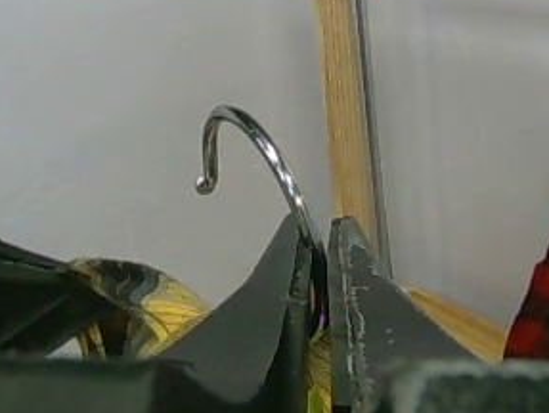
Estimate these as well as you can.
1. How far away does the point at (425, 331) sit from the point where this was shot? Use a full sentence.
The point at (425, 331) appears at a camera distance of 9 cm.
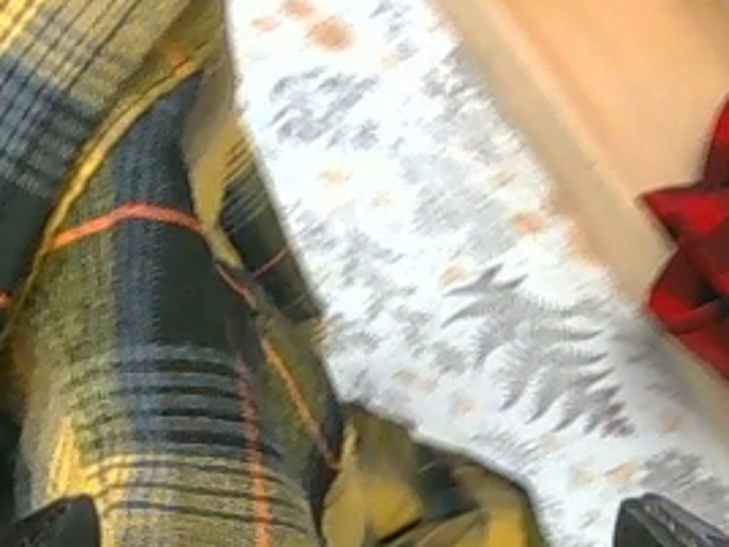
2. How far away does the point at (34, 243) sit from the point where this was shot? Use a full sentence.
The point at (34, 243) appears at a camera distance of 17 cm.
